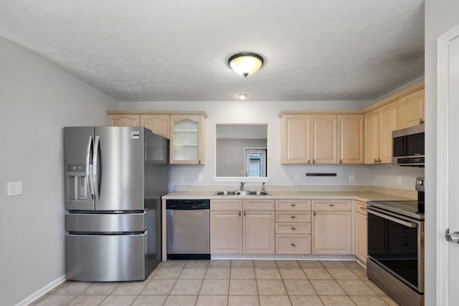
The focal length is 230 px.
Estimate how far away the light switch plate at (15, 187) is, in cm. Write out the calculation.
Edges: (7, 188), (22, 188)
Actual span ≈ 13.8 cm
Span in the image = 22 - 7 = 15 px
Distance = focal length × actual span / span in the image = 230 × 13.8 / 15 = 211.6 cm
